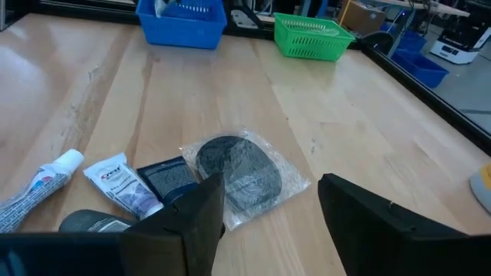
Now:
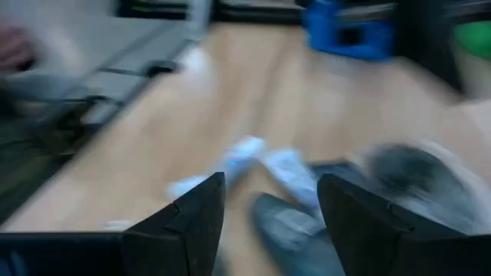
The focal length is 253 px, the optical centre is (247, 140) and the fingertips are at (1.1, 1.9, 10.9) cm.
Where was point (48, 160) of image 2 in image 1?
out of view
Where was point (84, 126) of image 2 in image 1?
out of view
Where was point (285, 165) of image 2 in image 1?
[106, 174]
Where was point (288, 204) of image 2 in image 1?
[112, 216]
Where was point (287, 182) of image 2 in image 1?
[109, 192]
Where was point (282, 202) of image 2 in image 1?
[107, 215]
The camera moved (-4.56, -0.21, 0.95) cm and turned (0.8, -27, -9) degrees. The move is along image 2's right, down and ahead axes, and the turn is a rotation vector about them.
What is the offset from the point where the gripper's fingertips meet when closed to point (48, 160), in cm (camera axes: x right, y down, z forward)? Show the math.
Match in image 1: out of view, so can't triangulate
Estimated depth ≈ 24.5 cm
Right of the camera ≈ -19.6 cm
Down from the camera ≈ 2.0 cm
From the fingertips = (right, down, depth) - fingertips = (-19.6, 2.0, 24.5) - (1.1, 1.9, 10.9) = (-20.7, 0.1, 13.6) cm
Is that point where the fingertips would close? no
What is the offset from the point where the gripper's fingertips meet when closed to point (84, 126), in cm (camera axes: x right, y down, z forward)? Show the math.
Match in image 1: out of view, so can't triangulate
Estimated depth ≈ 27.2 cm
Right of the camera ≈ -17.8 cm
Down from the camera ≈ -1.6 cm
From the fingertips = (right, down, depth) - fingertips = (-17.8, -1.6, 27.2) - (1.1, 1.9, 10.9) = (-18.9, -3.5, 16.3) cm
Is that point where the fingertips would close? no
